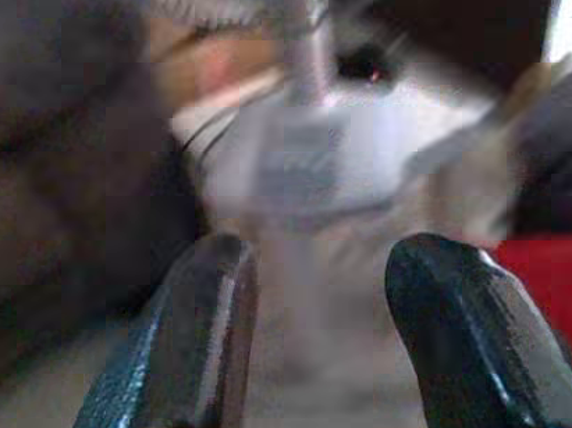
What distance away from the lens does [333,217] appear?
2.116 feet

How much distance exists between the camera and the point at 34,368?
0.975 m

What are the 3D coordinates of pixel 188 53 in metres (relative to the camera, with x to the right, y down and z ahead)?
(-0.154, -0.253, 0.890)

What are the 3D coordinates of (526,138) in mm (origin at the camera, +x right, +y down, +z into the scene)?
(177, -56, 414)

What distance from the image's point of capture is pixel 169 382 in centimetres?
6.1

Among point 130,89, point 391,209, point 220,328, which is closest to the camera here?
point 220,328

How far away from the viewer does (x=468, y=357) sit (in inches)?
2.66

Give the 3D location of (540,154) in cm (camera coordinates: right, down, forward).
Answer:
(18.2, -4.2, 40.3)

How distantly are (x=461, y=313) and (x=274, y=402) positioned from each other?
849mm

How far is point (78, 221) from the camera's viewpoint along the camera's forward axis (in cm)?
83.6

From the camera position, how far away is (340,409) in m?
0.853

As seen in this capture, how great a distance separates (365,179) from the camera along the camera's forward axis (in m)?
0.646

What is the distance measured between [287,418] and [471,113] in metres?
0.520

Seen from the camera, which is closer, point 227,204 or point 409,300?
point 409,300

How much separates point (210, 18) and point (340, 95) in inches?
10.55

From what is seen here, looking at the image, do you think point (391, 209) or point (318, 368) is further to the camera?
point (318, 368)

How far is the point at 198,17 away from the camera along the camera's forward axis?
1.719 feet

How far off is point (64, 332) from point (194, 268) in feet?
3.032

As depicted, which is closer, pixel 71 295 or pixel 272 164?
pixel 272 164

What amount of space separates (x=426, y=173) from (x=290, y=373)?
1.267 ft

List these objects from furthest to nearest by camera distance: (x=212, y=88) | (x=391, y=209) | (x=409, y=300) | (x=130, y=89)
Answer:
1. (x=212, y=88)
2. (x=130, y=89)
3. (x=391, y=209)
4. (x=409, y=300)

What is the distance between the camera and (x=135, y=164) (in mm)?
845

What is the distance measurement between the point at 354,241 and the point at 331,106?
1.339 ft
